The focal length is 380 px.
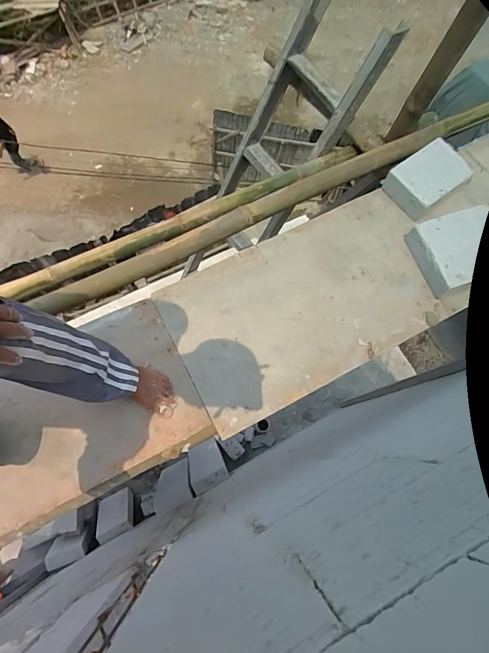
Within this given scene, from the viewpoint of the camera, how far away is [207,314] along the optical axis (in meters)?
1.020

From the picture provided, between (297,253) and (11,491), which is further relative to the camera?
(297,253)

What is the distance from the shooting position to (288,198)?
3.652 feet

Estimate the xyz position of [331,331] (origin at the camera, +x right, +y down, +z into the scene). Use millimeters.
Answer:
(229, 13, 1008)

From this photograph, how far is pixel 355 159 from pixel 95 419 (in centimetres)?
103.8

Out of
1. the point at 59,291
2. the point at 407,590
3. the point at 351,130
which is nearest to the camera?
the point at 407,590

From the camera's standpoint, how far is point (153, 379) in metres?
0.931

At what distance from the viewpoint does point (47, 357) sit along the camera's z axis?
607 mm

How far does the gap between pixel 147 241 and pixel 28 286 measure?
0.380 metres

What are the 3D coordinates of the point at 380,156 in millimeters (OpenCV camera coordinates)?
(420, -521, 1178)

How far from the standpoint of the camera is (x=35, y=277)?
45.73 inches

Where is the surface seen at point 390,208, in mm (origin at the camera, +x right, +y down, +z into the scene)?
(419, -340, 1101)

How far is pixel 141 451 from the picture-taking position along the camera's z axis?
2.969 feet

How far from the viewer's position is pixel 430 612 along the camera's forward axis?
25.5 cm

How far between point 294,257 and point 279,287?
0.099 m

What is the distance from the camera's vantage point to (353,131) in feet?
4.150

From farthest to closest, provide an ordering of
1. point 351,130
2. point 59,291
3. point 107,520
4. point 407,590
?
point 107,520
point 351,130
point 59,291
point 407,590

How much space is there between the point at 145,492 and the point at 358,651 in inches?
104.01

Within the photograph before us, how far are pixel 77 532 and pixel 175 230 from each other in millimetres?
2193

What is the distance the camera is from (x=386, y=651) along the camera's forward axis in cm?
24.1

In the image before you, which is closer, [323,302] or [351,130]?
[323,302]

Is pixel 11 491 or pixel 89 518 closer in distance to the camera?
pixel 11 491

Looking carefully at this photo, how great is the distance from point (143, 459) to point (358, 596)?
27.20 inches
